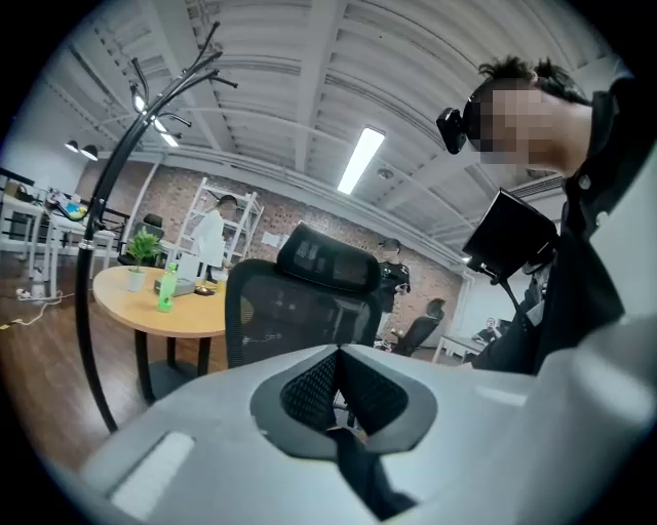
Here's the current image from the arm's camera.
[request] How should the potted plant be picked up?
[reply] Grip it gently by the pot rather than the leaves, and keep it upright.
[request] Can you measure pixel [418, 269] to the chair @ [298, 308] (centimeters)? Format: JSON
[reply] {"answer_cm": 369}
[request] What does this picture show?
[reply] A fisheye view of an office with a brick wall, a round wooden table, black mesh chairs and a person on the right wearing a device on their head.
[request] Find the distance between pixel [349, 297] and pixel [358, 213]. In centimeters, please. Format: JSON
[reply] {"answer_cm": 275}
